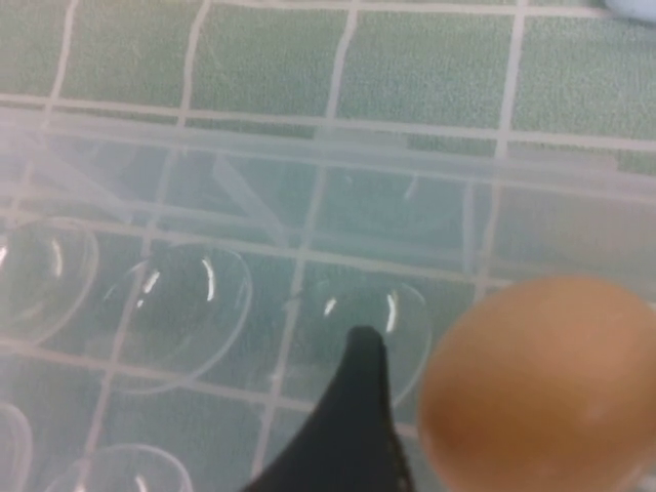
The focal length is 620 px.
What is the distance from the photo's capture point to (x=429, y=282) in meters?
0.161

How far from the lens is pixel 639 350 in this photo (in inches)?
4.49

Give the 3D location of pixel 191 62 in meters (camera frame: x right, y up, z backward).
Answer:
(-0.041, 0.061, -0.199)

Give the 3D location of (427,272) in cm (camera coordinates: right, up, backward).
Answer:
(2.8, -0.5, -16.2)

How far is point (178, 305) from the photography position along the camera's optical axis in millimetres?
178

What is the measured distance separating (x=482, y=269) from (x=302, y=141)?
0.064m

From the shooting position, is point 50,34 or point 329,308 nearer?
point 329,308

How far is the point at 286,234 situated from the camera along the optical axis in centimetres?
17.5

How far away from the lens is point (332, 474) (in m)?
0.066

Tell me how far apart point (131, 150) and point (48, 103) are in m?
0.038

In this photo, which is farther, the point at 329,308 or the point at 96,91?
the point at 96,91

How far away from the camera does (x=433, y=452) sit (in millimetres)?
126

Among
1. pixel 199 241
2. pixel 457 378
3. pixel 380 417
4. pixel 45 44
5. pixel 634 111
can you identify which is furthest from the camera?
pixel 45 44

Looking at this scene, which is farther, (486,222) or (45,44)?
(45,44)

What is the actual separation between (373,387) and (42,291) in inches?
5.45

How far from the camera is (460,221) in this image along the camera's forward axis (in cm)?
16.4

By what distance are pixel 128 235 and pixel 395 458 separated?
139 mm

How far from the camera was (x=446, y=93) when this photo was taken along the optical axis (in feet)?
0.570

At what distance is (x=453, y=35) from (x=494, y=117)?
0.028 meters

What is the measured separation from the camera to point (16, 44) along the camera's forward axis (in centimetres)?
21.9

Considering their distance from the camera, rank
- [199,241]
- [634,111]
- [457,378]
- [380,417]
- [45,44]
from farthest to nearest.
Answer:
[45,44] → [199,241] → [634,111] → [457,378] → [380,417]

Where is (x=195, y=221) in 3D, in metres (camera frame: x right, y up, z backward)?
(-0.037, 0.009, -0.184)

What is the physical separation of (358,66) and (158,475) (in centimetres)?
12.8
